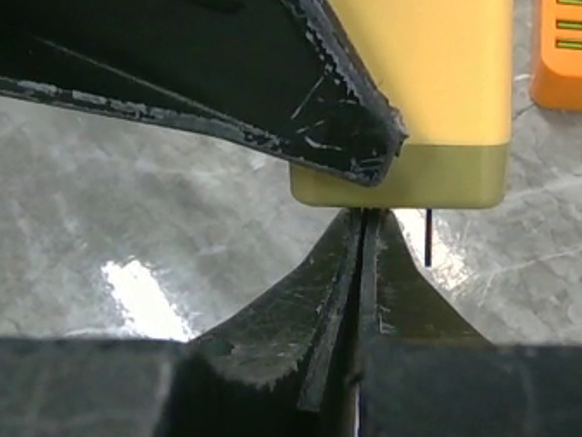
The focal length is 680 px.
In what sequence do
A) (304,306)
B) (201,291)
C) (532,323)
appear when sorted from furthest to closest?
(201,291) → (532,323) → (304,306)

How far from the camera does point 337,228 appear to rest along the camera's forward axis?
0.131 meters

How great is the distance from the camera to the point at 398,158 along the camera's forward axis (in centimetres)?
12.2

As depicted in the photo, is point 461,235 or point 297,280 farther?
point 461,235

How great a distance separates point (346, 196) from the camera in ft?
0.418

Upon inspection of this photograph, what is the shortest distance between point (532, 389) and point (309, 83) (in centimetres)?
7.7

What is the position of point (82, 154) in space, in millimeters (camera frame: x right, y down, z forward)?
(-93, -30, 321)

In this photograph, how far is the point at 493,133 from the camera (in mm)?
119

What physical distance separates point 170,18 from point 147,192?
0.210m

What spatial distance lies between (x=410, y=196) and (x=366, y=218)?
0.049ft

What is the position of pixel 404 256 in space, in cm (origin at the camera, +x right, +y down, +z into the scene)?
(1.9, 0.6, 11.2)

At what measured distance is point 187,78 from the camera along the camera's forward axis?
111 millimetres

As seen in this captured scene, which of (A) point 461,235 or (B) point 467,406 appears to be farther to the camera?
(A) point 461,235

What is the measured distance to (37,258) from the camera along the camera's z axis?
0.310 metres

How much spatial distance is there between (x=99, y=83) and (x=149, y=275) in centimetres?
19.3

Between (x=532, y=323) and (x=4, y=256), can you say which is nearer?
(x=532, y=323)

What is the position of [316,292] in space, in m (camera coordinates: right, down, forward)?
(0.004, 0.010, 0.099)

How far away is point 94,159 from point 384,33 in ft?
0.741

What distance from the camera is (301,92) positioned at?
105mm

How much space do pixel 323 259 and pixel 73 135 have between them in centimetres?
24.0

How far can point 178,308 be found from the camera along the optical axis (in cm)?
29.2

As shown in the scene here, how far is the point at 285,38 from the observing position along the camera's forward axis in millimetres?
100

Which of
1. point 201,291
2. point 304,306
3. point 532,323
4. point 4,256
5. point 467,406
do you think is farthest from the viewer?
point 4,256
